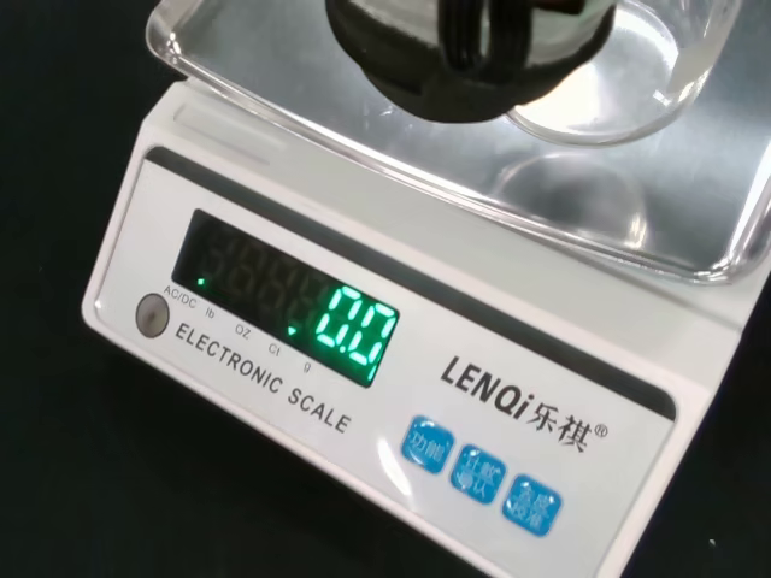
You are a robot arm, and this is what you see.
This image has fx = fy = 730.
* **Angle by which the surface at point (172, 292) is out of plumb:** 61°
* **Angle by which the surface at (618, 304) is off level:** 8°
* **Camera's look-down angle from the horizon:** 66°
